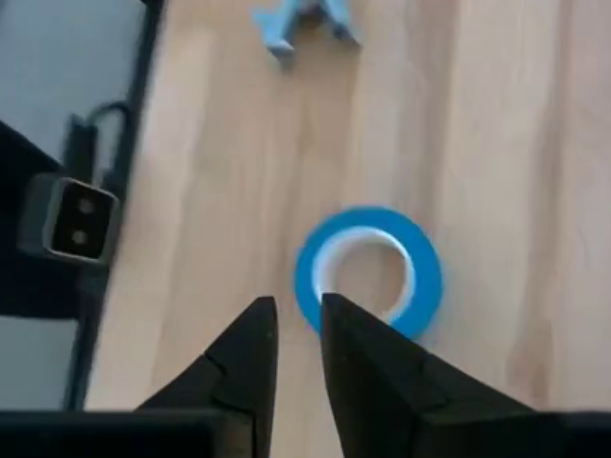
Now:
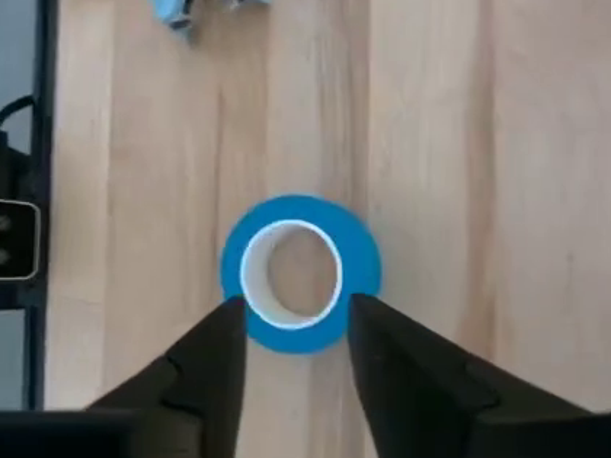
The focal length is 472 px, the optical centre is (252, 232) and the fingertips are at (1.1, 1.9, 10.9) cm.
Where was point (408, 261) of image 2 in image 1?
[469, 280]
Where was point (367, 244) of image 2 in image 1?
[436, 258]
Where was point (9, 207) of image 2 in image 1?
[93, 194]
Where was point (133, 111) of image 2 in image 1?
[221, 126]
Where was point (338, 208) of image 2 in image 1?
[411, 222]
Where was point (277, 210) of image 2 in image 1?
[355, 217]
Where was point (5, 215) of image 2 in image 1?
[88, 200]
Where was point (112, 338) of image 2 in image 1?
[168, 334]
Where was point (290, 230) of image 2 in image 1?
[362, 239]
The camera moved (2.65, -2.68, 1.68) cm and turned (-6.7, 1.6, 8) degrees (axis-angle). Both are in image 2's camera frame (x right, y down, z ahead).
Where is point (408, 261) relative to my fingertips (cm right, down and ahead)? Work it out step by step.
Match in image 1: (469, 280)
Lens distortion: small
Corrected for the turn = (469, 280) rotated by (6.7, -1.6, -8) degrees = (454, 195)
Parallax in y = 195 - 261 = -66 px
Pixels from centre = 195 - 232 = -37 px
Depth = (focal length * move down - pixels from centre * move ahead) / parallax = (472 * (-2.68) - (-37) * 1.68) / (-66) = (-1264.96 - (-62.16)) / (-66) = -1202.8 / (-66) = 18.2 cm
Right of the camera = (x - centre x) * depth / focal length = (408 - 252) * 18.2 / 472 = 6.0 cm
Down from the camera = (y - centre y) * depth / focal length = (261 - 232) * 18.2 / 472 = 1.1 cm
Offset = (right, down, depth) - fingertips = (6.0, 1.1, 18.2) - (1.1, 1.9, 10.9) = (4.9, -0.8, 7.3) cm
Between the fingers? no
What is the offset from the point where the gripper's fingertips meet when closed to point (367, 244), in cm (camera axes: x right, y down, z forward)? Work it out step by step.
Match in image 1: (436, 258)
Lens distortion: small
Corrected for the turn = (436, 258) rotated by (6.7, -1.6, -8) degrees = (420, 178)
Parallax in y = 178 - 244 = -66 px
Pixels from centre = 178 - 232 = -54 px
Depth = (focal length * move down - pixels from centre * move ahead) / parallax = (472 * (-2.68) - (-54) * 1.68) / (-66) = (-1264.96 - (-90.72)) / (-66) = -1174.24 / (-66) = 17.8 cm
Right of the camera = (x - centre x) * depth / focal length = (367 - 252) * 17.8 / 472 = 4.3 cm
Down from the camera = (y - centre y) * depth / focal length = (244 - 232) * 17.8 / 472 = 0.5 cm
Offset = (right, down, depth) - fingertips = (4.3, 0.5, 17.8) - (1.1, 1.9, 10.9) = (3.2, -1.4, 6.9) cm
Between the fingers? no
